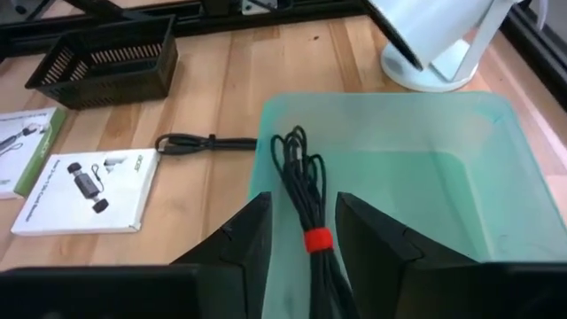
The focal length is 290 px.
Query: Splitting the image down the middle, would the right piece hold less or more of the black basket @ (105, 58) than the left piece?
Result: less
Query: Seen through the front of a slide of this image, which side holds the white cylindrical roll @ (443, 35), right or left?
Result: right
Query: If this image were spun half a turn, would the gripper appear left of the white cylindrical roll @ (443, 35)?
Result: no
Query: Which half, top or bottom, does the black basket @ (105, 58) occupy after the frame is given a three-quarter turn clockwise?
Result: bottom
